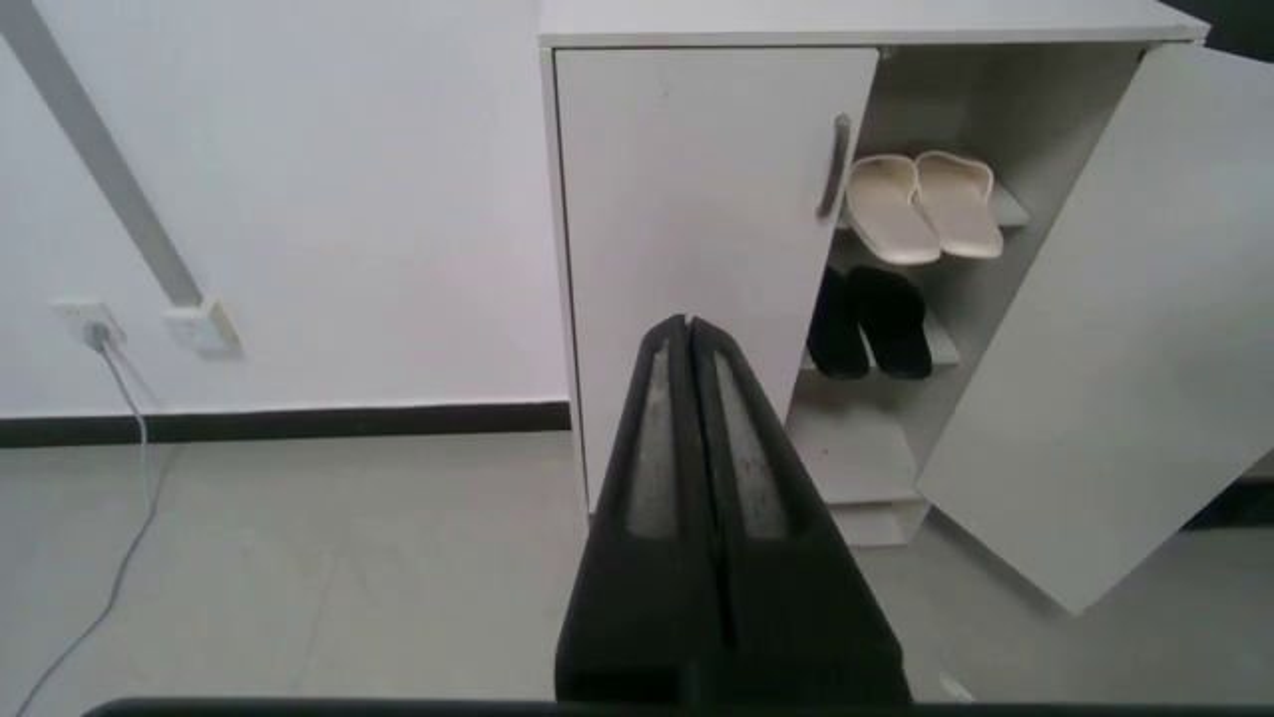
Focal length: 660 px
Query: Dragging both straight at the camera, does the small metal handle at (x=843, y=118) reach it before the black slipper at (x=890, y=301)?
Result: yes
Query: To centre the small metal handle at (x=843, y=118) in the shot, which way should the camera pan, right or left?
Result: right
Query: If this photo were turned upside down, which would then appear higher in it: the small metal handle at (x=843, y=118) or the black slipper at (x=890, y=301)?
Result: the black slipper
